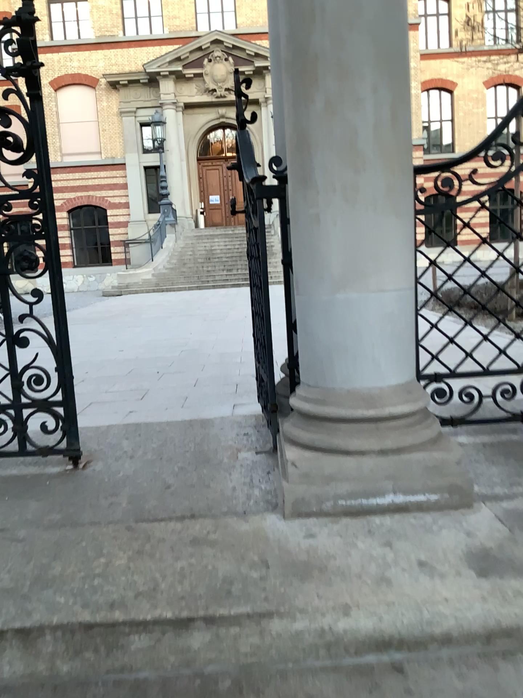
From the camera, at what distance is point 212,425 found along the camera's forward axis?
114 inches

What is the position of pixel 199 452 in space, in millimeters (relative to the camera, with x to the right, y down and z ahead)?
(-255, 462, 2406)

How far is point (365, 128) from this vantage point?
168cm

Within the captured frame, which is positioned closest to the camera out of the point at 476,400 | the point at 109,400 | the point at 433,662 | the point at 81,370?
the point at 433,662

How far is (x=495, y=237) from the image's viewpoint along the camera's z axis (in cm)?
226

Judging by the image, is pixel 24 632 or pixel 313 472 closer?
pixel 24 632

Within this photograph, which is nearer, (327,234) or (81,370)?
(327,234)

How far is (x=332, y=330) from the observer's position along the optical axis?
176cm

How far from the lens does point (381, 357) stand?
1.76 meters

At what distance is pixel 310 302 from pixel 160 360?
2926 millimetres

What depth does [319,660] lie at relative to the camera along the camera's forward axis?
1233 mm

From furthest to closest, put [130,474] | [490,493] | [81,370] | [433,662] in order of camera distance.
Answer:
[81,370], [130,474], [490,493], [433,662]

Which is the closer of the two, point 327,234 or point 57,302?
point 327,234

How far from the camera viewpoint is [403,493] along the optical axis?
1714 mm

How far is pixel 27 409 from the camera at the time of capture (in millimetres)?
2348

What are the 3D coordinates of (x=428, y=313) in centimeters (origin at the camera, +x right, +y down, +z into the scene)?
(67, -11, 231)

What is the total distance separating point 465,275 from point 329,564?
4.35 feet

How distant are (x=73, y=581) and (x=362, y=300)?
1.10m

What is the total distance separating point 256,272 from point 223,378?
1759 mm

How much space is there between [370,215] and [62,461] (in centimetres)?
155

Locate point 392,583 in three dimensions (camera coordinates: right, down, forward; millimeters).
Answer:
(310, 569, 1362)

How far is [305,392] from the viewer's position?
74.0 inches

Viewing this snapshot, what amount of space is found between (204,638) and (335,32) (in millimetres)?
1619
